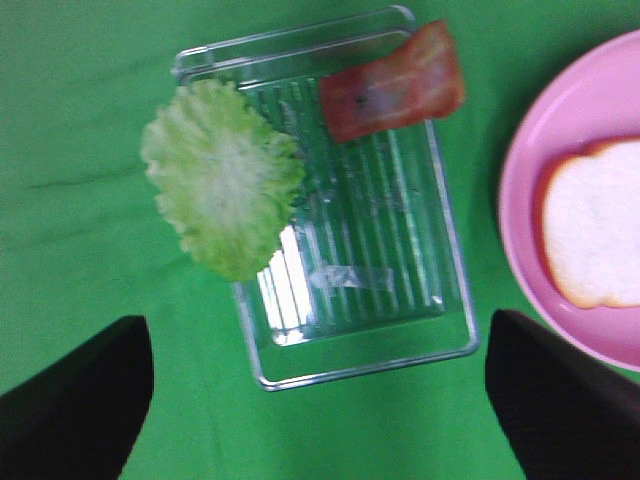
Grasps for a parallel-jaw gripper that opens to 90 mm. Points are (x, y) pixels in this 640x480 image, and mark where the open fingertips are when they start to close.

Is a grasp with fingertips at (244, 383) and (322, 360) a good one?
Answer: Yes

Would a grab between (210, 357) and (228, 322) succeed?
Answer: No

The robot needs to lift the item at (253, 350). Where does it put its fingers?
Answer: [[262, 394], [287, 356]]

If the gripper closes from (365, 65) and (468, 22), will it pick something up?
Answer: Yes

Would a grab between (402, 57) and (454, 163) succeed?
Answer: No

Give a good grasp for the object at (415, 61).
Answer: [[390, 18], [452, 140]]

